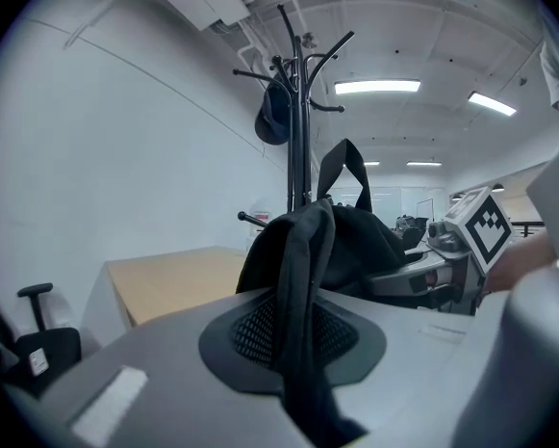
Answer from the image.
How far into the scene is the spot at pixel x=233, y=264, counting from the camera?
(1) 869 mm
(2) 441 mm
(1) 869 mm

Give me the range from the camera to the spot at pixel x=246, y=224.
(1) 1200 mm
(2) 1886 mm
(2) 1886 mm

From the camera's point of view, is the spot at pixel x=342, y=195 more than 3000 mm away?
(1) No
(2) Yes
(2) Yes

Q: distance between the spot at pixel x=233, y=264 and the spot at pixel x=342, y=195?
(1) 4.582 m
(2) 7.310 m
(1) 4.582 m

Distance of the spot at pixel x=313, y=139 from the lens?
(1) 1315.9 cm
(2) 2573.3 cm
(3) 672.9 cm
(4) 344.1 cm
(4) 344.1 cm

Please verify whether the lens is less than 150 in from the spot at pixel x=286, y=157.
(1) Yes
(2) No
(1) Yes

